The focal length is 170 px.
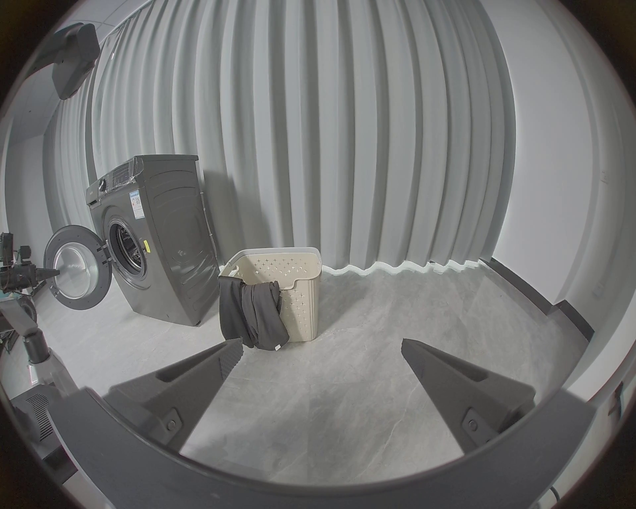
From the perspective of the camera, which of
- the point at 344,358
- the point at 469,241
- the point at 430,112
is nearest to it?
the point at 344,358

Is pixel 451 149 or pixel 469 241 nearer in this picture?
pixel 451 149

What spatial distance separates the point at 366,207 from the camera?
1.03 m

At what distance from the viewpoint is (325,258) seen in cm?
122.4

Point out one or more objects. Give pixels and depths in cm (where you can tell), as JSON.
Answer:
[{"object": "garment", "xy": [251, 311], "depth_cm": 55.4}, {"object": "dark baseboard", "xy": [530, 291]}, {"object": "basket", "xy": [291, 279]}]

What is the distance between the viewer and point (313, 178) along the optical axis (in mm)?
972

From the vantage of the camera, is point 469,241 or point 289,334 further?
point 469,241

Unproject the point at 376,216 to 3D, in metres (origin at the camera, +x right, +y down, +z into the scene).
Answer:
(0.374, -0.241, 1.062)

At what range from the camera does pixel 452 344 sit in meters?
0.62

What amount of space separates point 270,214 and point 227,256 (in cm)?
45.7

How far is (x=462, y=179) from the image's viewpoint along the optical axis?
90.5 cm

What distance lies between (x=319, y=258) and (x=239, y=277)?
0.38m

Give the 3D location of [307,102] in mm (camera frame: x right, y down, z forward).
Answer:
(-58, -832, 753)

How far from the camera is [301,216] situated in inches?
41.62

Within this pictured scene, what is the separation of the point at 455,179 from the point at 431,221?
1.124 ft

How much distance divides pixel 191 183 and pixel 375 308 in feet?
3.89

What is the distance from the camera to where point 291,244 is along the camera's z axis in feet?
3.88

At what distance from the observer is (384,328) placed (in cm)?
76.2
